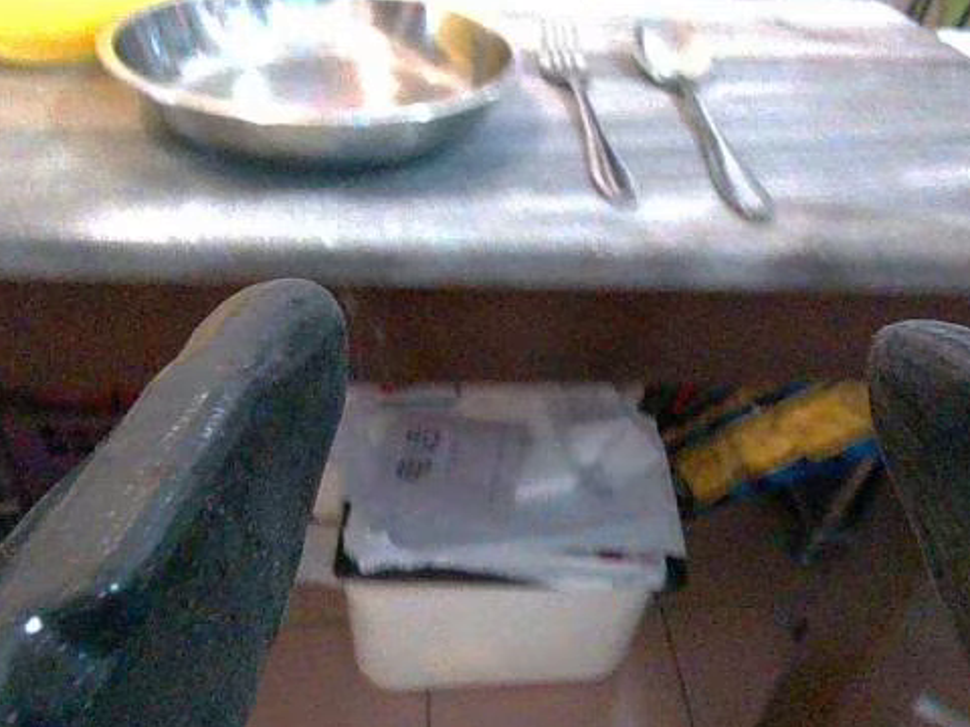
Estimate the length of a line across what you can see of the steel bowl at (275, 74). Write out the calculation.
Real size ≈ 14.5 cm
Opposite edges: (104, 61), (499, 91)
Apparent size = sqrt((499 - 104)^2 + (91 - 61)^2) = 396 px
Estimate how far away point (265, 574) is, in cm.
7.7
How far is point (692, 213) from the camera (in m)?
0.314
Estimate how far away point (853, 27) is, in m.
0.537
